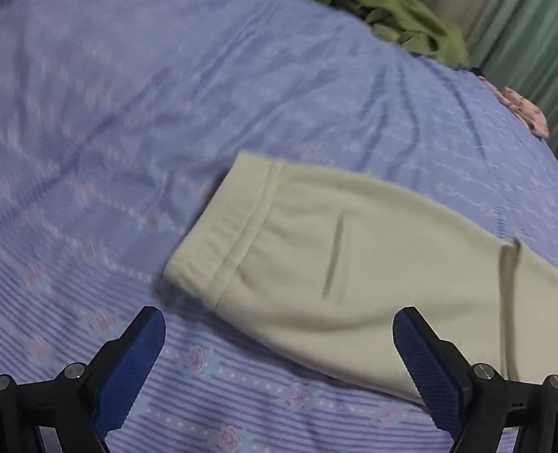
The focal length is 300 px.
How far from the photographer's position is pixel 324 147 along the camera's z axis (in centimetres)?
35.0

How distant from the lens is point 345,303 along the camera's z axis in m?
0.221

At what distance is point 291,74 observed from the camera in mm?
432

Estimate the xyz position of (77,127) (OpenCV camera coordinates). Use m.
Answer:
(-0.225, -0.111, 0.265)

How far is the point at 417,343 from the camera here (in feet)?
0.283

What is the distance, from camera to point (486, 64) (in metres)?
1.479

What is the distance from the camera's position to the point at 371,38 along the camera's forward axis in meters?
0.754

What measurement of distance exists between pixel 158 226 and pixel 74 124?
0.551ft

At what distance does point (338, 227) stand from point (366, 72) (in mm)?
424

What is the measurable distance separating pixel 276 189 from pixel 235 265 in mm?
81

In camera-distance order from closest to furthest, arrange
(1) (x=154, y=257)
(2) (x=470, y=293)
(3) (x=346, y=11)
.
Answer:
(1) (x=154, y=257) < (2) (x=470, y=293) < (3) (x=346, y=11)

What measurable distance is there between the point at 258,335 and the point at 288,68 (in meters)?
0.412

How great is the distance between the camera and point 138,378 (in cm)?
7.9

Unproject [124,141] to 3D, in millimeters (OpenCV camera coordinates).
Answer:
(-166, -92, 282)

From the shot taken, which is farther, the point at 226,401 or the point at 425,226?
the point at 425,226

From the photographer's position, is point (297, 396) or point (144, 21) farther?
point (144, 21)

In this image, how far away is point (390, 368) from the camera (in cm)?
21.3

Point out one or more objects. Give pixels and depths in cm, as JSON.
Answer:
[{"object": "purple bedsheet", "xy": [137, 116], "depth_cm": 29.6}]
